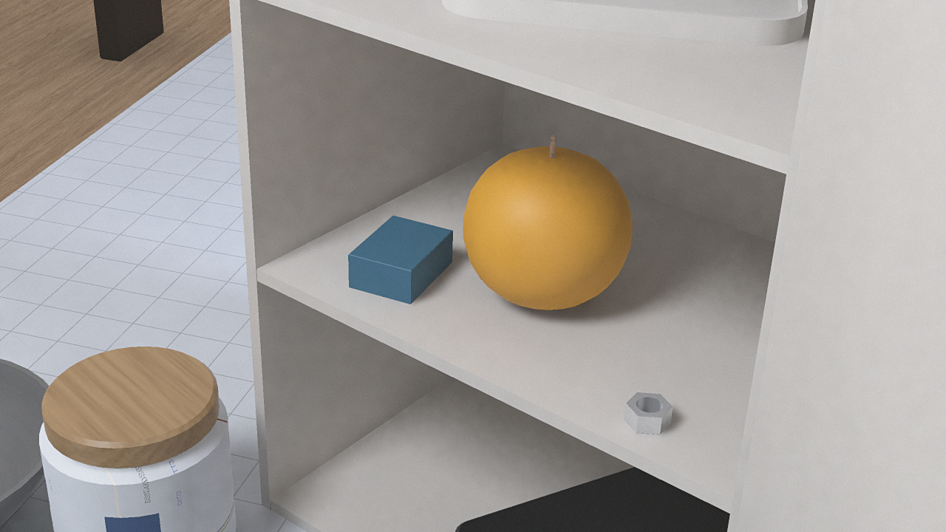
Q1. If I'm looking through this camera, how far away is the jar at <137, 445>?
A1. roughly 23.2 in

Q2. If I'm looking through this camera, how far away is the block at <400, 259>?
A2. roughly 23.5 in

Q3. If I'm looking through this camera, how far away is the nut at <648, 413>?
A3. roughly 20.4 in

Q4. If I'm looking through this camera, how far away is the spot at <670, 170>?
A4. roughly 26.9 in

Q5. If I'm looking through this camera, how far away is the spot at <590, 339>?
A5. roughly 22.7 in

